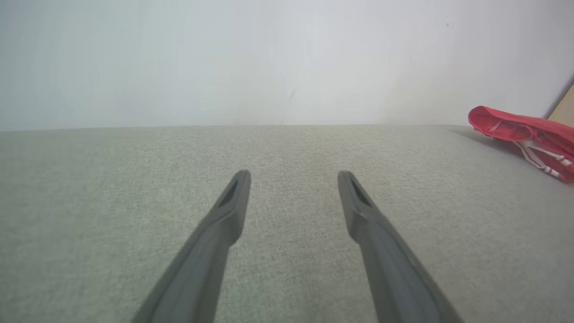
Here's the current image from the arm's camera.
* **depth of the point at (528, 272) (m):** 0.15
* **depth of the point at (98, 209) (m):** 0.14
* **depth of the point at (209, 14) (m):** 0.37
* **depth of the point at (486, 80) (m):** 0.68
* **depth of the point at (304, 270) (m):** 0.13
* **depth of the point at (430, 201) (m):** 0.20
